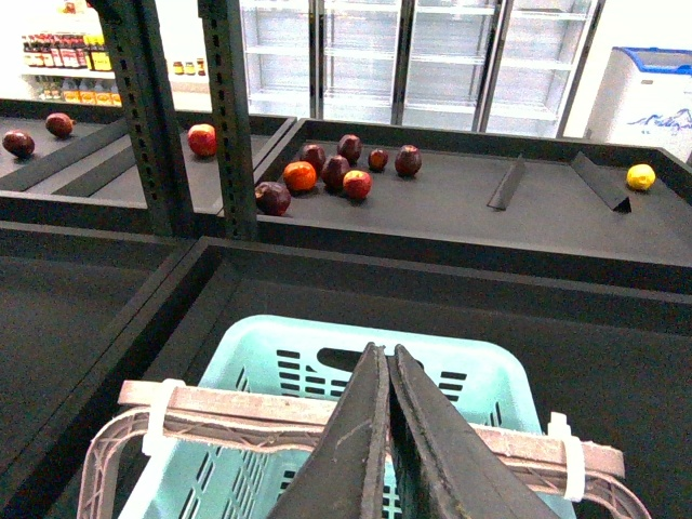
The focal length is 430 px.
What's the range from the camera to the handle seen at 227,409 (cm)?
~21.8 cm
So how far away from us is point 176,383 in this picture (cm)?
~22.7 cm
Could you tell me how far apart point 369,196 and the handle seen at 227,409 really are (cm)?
~97.9 cm
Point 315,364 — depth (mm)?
~433 mm
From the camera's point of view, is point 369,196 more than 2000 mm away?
no
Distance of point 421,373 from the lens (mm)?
~82 mm
